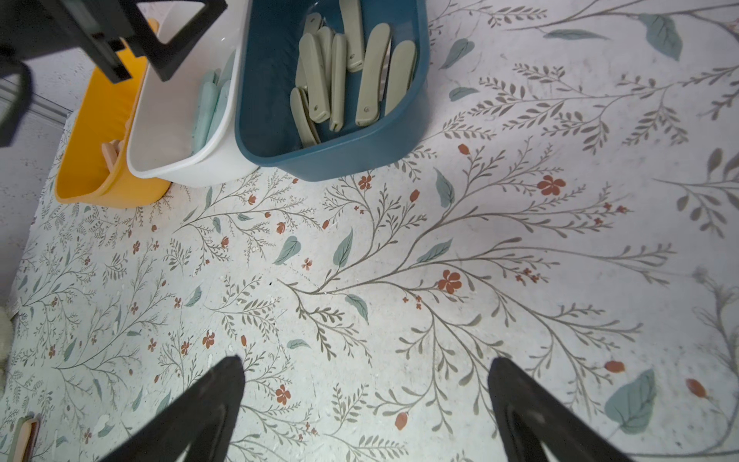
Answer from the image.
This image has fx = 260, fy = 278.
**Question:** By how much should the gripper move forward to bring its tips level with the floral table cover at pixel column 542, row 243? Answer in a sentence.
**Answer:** Measured along the approach axis, the fingertips are short of the floral table cover by 8.7 centimeters.

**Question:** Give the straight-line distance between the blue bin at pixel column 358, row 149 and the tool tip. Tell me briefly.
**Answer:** Distance from the fingertips to the blue bin: 13.6 centimeters.

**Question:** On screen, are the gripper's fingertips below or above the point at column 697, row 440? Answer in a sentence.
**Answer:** In the picture, the gripper's fingertips are above the point at column 697, row 440.

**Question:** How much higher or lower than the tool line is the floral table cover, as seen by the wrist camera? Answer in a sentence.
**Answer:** Looking through the wrist camera, the vertical separation between the gripper's forward line and the floral table cover is 0.2 centimeters up.

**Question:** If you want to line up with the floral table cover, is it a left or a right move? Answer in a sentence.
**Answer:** Relative to the end effector, the floral table cover falls on the right.

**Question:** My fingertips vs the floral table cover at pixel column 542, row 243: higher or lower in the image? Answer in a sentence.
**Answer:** The fingertips are lower in the image.

